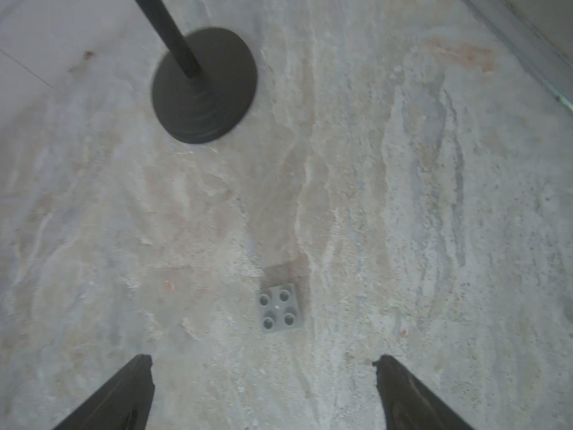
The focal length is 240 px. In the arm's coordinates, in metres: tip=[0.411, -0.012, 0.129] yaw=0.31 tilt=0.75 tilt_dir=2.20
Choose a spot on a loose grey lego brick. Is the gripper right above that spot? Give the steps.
Loose grey lego brick: pixel (279, 312)
Spot straight below the gripper: (300, 327)
Error right in the picture ≈ -0.014 m
Error up in the picture ≈ 0.011 m
Picture right, in the arm's axes = (cos(yaw), sin(yaw)) = (cos(0.31), sin(0.31)) = (0.952, 0.305)
Picture up, in the arm's axes = (-sin(yaw), cos(yaw)) = (-0.305, 0.952)
Move = error right × picture right + error up × picture up = -0.014 × (0.952, 0.305) + 0.011 × (-0.305, 0.952) = (-0.017, 0.006) m
Goal = tip + move = (0.411, -0.012) + (-0.017, 0.006) = (0.394, -0.006) m
Distance to move = √((-0.017)² + 0.006²) = 0.018 m
Lined up (within 0.02 m)? 0.018 < 0.02, so yes
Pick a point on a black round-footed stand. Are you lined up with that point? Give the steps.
Black round-footed stand: pixel (204, 86)
Spot straight below the gripper: (300, 327)
Error right in the picture ≈ -0.089 m
Error up in the picture ≈ 0.217 m
Picture right, in the arm's axes = (cos(yaw), sin(yaw)) = (cos(0.31), sin(0.31)) = (0.952, 0.305)
Picture up, in the arm's axes = (-sin(yaw), cos(yaw)) = (-0.305, 0.952)
Move = error right × picture right + error up × picture up = -0.089 × (0.952, 0.305) + 0.217 × (-0.305, 0.952) = (-0.151, 0.179) m
Goal = tip + move = (0.411, -0.012) + (-0.151, 0.179) = (0.260, 0.167) m
Distance to move = √((-0.151)² + 0.179²) = 0.234 m
Lined up (within 0.02 m)? 0.234 ≥ 0.02, so no
